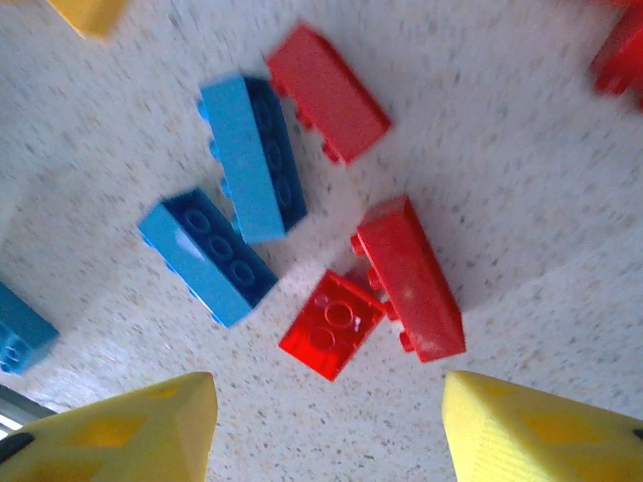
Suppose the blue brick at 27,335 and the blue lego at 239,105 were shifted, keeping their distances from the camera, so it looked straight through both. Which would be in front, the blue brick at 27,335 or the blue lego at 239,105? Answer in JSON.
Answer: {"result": "the blue lego"}
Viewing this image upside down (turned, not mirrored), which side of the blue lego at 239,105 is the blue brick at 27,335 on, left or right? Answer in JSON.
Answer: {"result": "right"}
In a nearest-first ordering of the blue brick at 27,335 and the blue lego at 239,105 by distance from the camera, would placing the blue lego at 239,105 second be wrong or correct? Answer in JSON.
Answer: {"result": "wrong"}
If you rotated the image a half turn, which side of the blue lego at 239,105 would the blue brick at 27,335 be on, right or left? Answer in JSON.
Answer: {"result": "right"}
